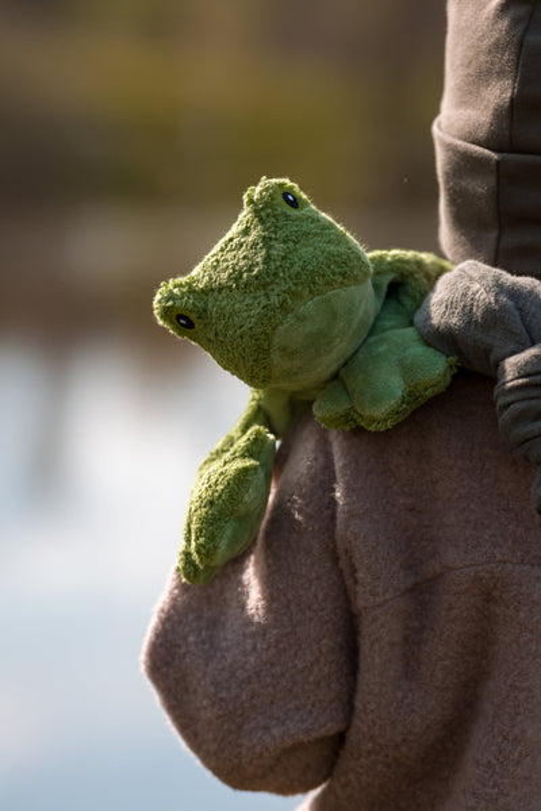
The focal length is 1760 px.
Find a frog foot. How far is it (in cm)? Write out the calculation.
Location: (227, 506)
Opposite edges: (190, 581), (265, 429)
Apparent size = sqrt((265 - 190)**2 + (581 - 429)**2) = 169 px
Real size ~ 9.2 cm
Depth = focal length * real size / apparent size = 1760 * 9.2 / 169 = 95.8 cm
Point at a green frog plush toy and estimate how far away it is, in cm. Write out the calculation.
Location: (296, 348)
Opposite edges: (199, 583), (345, 230)
Apparent size = sqrt((345 - 199)**2 + (583 - 230)**2) = 382 px
Real size ~ 19.8 cm
Depth = focal length * real size / apparent size = 1760 * 19.8 / 382 = 91.2 cm
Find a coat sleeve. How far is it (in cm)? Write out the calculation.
Location: (265, 642)
Opposite edges: (236, 785), (309, 421)
Apparent size = sqrt((309 - 236)**2 + (785 - 421)**2) = 371 px
Real size ~ 20.4 cm
Depth = focal length * real size / apparent size = 1760 * 20.4 / 371 = 96.8 cm
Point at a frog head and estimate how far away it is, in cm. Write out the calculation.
Location: (276, 293)
Opposite edges: (195, 342), (357, 245)
Apparent size = sqrt((357 - 195)**2 + (342 - 245)**2) = 189 px
Real size ~ 9.7 cm
Depth = focal length * real size / apparent size = 1760 * 9.7 / 189 = 90.3 cm
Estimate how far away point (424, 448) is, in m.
0.934
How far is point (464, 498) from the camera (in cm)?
92.1
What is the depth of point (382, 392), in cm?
89.9
